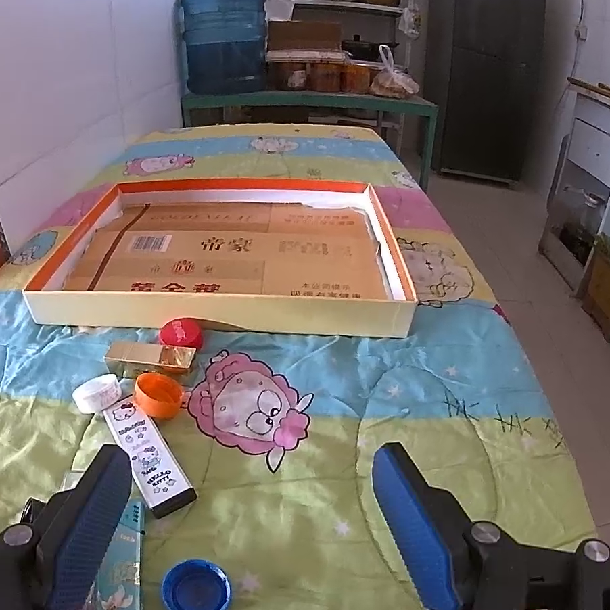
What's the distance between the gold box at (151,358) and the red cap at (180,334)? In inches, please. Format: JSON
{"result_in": 1.2}
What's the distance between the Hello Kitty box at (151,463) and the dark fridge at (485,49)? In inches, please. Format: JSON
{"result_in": 95.3}
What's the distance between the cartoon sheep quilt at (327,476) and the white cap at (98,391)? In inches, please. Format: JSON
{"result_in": 5.6}
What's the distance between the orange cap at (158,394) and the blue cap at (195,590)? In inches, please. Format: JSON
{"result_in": 4.4}
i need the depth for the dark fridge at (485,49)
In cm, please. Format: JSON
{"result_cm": 152.4}
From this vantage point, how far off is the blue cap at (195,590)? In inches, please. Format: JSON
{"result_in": 6.5}
